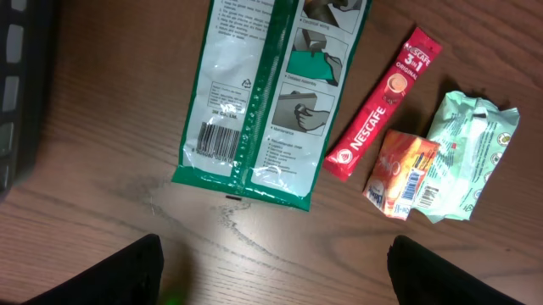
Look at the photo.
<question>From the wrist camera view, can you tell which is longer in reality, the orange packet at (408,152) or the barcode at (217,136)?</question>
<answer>The orange packet</answer>
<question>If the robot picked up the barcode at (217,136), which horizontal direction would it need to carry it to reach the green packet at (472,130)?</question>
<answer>Right</answer>
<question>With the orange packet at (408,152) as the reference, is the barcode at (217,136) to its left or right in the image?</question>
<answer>Left</answer>
